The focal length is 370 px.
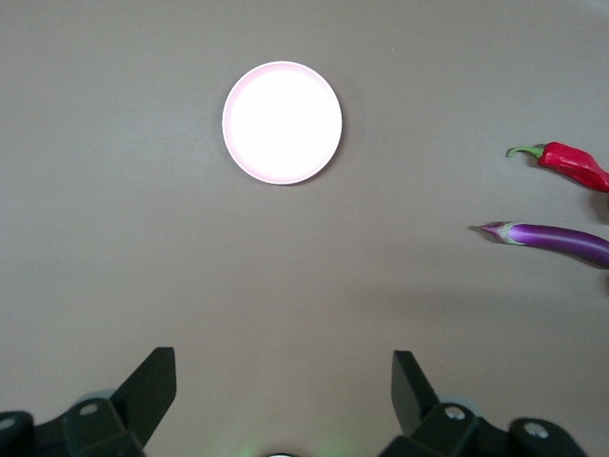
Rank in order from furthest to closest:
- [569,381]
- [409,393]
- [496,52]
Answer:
[569,381]
[496,52]
[409,393]

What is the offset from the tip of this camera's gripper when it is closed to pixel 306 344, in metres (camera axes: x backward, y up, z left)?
(-0.513, -0.143, -0.009)

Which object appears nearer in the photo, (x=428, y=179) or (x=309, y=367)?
(x=428, y=179)

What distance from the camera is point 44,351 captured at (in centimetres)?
70.6

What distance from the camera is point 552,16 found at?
59.3 cm

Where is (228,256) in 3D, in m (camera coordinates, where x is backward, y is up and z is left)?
(-0.666, -0.043, 0.142)

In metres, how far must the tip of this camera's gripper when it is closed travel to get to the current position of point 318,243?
0.49

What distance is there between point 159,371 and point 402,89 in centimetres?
60.4

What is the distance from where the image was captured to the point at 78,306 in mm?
691

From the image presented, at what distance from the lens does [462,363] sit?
666mm

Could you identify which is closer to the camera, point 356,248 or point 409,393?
point 409,393

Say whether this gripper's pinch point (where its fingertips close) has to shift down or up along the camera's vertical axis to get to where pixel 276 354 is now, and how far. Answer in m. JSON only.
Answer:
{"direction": "down", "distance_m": 0.164}

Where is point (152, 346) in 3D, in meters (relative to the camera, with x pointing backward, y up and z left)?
(-0.693, -0.214, 0.293)

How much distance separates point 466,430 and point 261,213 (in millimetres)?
576

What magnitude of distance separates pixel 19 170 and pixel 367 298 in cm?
67.3

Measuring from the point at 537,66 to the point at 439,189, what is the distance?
25.4cm

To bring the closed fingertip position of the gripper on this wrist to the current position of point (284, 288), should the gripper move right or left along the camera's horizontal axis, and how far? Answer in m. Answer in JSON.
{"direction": "left", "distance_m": 0.032}

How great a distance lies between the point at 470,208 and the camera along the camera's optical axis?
2.087 feet

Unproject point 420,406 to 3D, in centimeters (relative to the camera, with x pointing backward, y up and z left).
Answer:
(-11.5, -5.4, -3.5)

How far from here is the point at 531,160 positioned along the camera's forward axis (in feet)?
2.04

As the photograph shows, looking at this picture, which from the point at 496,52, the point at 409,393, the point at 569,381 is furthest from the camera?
the point at 569,381

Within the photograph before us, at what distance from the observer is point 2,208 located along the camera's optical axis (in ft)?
2.22

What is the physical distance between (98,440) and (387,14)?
2.247ft

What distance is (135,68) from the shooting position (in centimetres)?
63.5

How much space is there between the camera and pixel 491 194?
0.63 m

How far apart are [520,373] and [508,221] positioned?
0.915 feet
